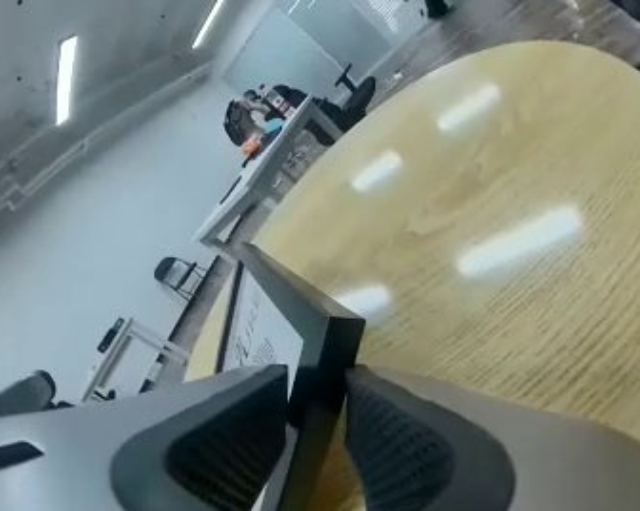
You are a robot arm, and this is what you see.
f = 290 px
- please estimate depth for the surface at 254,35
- The surface at 254,35 sits about 476.3 cm away.
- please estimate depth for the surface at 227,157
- The surface at 227,157 sits about 547.9 cm away.
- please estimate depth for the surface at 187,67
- The surface at 187,67 sits about 480.1 cm away.
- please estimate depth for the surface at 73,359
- The surface at 73,359 sits about 291.9 cm away.
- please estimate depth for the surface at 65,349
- The surface at 65,349 sits about 288.4 cm away.
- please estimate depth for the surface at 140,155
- The surface at 140,155 sits about 426.8 cm away.
